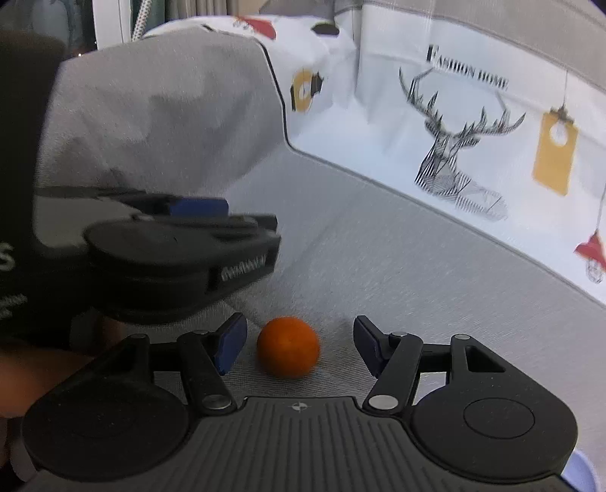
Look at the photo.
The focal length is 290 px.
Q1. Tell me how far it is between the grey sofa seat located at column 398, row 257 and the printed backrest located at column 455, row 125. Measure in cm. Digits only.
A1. 23.2

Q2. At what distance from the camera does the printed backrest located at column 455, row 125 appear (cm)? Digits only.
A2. 31.5

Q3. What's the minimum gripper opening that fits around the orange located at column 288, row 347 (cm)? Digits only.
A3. 3.7

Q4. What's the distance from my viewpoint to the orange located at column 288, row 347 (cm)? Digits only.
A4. 15.1

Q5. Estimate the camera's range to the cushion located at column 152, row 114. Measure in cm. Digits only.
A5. 18.1

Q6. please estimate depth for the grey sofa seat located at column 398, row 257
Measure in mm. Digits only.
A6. 232

